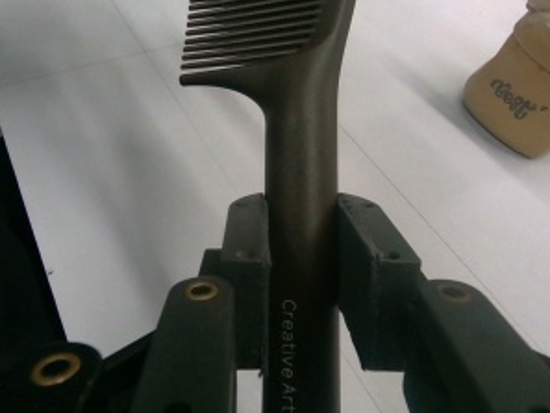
Which object has the greater depth, point (154, 78) or point (426, 408)?
My answer is point (154, 78).
camera to the comb handle located at (299, 217) distance pls
It's about 3.3 inches away.
What's the distance to point (87, 208) from the camera position?
It's 8.7 inches away.
How far into the scene is point (425, 295), counting from the camera?
It's 2.7 inches away.
Can you tell how far point (454, 186) is from the camera?
Around 10.4 inches.
Please tell me the depth of point (547, 265) as seen from the camera.
It's roughly 9.4 inches from the lens.
